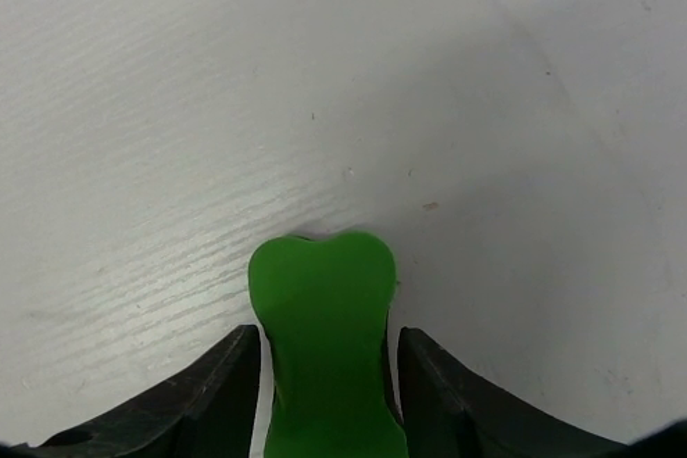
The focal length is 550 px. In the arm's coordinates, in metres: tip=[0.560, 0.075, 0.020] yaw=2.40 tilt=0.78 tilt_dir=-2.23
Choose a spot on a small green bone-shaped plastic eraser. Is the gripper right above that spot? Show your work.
Small green bone-shaped plastic eraser: at (321, 292)
Where the gripper would land: (318, 330)
Gap right in the picture ≈ 0.001 m
Gap up in the picture ≈ 0.012 m
Picture right, in the arm's axes = (cos(yaw), sin(yaw)) = (cos(2.40), sin(2.40)) = (-0.737, 0.675)
Picture up, in the arm's axes = (-sin(yaw), cos(yaw)) = (-0.675, -0.737)
Move = gap right · picture right + gap up · picture up = 0.001 · (-0.737, 0.675) + 0.012 · (-0.675, -0.737) = (-0.009, -0.008) m
Goal = tip + move = (0.560, 0.075) + (-0.009, -0.008) = (0.551, 0.067) m
Length of the move = √((-0.009)² + (-0.008)²) = 0.012 m
Lined up (within 0.02 m)? 0.012 < 0.02, so yes
